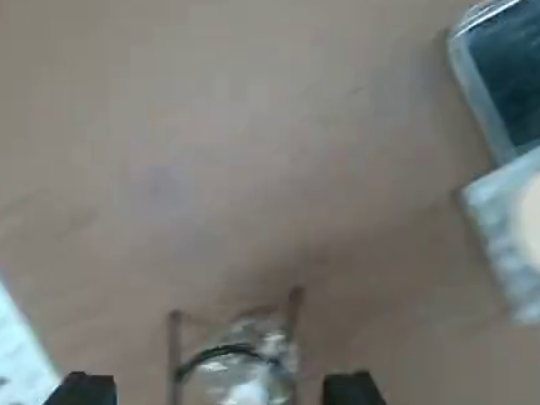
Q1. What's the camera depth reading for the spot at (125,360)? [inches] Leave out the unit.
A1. 16.7

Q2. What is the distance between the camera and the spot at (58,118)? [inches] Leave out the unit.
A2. 16.0

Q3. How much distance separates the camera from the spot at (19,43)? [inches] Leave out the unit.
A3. 15.7

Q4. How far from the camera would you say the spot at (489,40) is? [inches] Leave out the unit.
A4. 15.9

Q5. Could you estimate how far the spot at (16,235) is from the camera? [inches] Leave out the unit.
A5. 16.3

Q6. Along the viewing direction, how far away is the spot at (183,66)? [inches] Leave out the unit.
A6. 15.9

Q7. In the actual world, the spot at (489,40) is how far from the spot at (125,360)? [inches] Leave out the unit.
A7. 16.2

